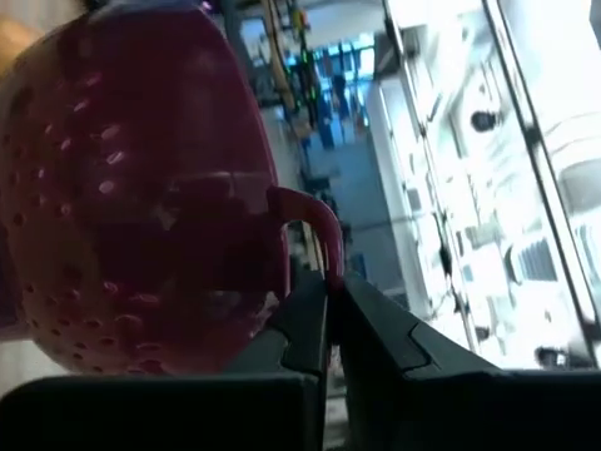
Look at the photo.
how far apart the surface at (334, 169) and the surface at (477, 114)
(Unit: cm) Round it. 159
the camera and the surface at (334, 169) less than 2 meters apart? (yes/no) no
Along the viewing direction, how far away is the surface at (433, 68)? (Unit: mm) 4343
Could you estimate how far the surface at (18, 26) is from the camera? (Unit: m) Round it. 0.35
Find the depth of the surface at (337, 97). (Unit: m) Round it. 4.61
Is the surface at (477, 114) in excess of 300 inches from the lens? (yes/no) no
